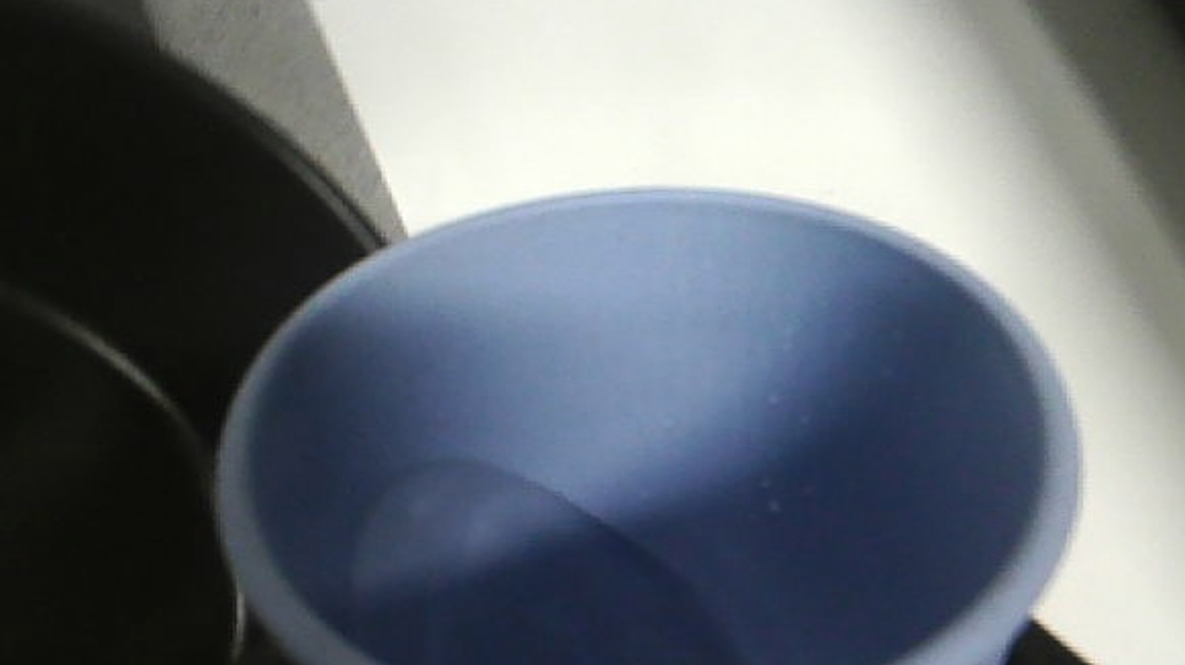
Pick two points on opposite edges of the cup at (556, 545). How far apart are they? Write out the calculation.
Real size ≈ 6.4 cm
Edge pixels: (225, 545), (1063, 545)
Size in pixels = 1063 - 225 = 838 px
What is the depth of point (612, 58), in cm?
39.9
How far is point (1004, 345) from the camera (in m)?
0.09
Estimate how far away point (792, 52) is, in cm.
36.0
